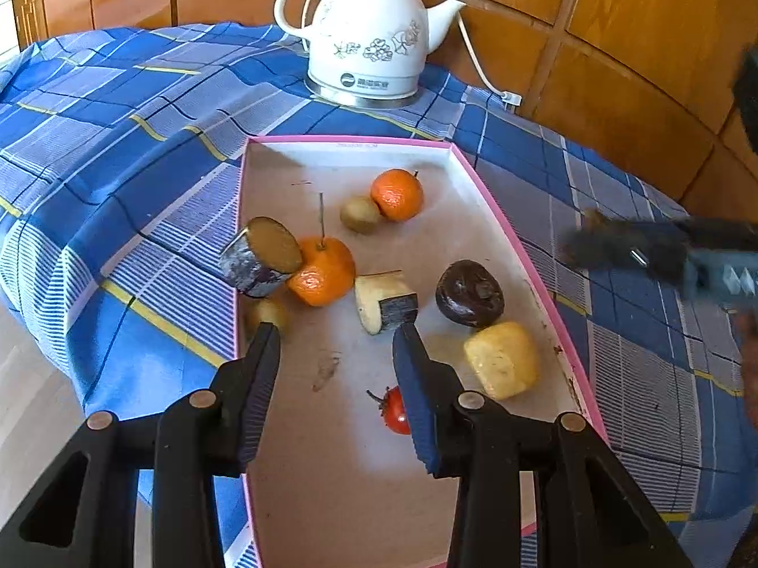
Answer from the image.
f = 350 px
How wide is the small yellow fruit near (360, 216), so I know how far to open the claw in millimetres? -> Approx. 28 millimetres.
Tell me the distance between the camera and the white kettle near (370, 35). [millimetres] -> Approx. 342 millimetres.
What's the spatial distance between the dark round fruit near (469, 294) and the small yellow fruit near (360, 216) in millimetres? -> Approx. 89 millimetres.
